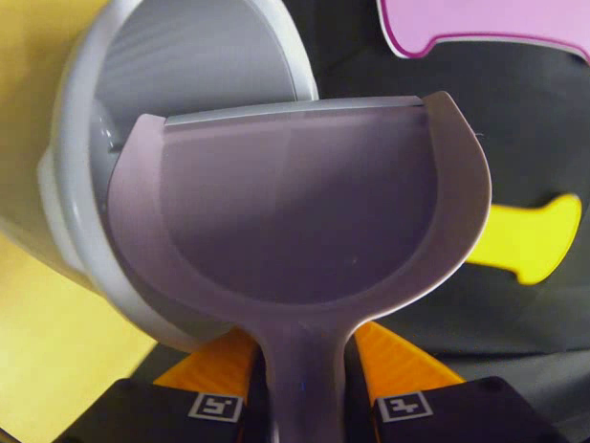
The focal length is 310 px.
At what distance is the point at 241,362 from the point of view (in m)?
0.098

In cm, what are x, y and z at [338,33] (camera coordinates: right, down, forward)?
(4.4, -22.1, 25.9)

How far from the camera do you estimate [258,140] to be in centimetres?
17.9

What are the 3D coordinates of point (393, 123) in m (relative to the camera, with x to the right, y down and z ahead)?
(0.060, -0.067, 0.171)

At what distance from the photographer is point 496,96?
238 mm

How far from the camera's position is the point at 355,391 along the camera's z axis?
3.12 inches

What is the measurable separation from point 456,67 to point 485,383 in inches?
12.12

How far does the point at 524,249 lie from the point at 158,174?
430 mm

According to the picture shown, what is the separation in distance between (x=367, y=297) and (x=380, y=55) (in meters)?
0.269

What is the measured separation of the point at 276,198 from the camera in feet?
0.567

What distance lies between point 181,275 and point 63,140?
0.332 feet

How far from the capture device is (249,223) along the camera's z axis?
0.172m

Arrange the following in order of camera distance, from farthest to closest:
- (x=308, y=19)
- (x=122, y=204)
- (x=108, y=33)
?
(x=308, y=19), (x=122, y=204), (x=108, y=33)

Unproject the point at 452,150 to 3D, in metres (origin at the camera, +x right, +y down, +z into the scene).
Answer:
(0.089, -0.043, 0.151)

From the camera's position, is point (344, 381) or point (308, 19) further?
point (308, 19)

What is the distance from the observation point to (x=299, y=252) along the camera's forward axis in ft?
0.541

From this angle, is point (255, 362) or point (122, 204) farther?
point (122, 204)

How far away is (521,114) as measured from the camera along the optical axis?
0.776 ft

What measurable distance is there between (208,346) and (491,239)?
36.4cm

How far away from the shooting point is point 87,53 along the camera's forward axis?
0.064 meters

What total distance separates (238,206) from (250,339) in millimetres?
88

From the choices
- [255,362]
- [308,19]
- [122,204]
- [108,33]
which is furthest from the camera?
[308,19]

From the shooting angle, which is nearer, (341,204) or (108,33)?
(108,33)
